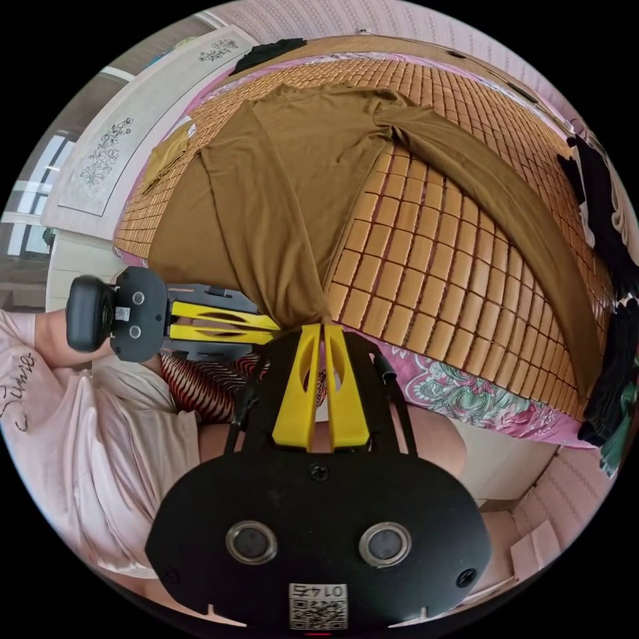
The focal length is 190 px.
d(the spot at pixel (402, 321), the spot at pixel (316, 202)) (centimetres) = 18.7
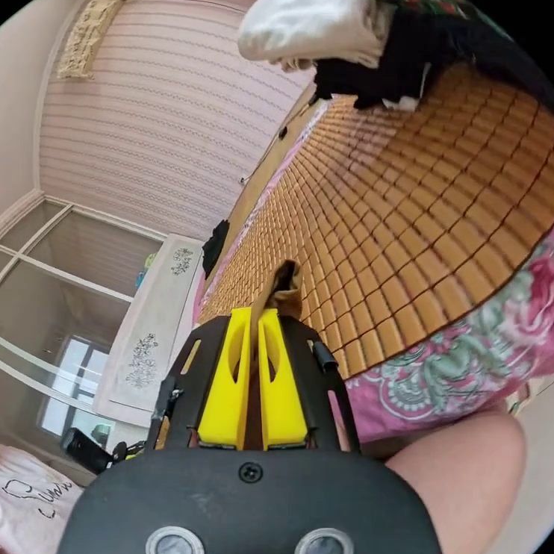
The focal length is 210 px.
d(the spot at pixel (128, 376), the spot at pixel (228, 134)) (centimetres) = 221.2
